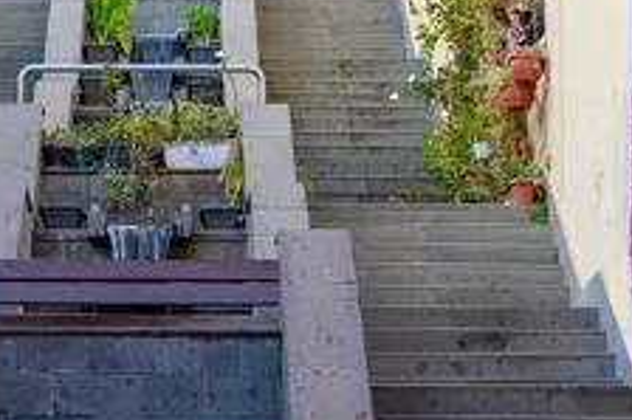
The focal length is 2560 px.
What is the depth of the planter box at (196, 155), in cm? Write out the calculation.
Edge pixels: (162, 156), (229, 157)
Actual size: about 40.9 cm
Size in pixels = sqrt((229 - 162)^2 + (157 - 156)^2) = 67 px
Distance from the camera = focal length * actual size / size in pixels = 2560 * 40.9 / 67 = 1562.7 cm
